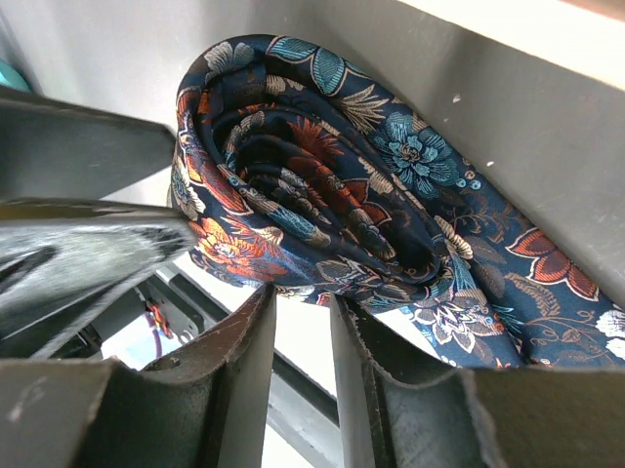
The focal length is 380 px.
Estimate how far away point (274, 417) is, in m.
0.378
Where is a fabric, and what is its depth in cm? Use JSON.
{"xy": [315, 189], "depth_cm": 12.5}
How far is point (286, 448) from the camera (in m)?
0.407
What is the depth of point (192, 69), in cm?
11.4
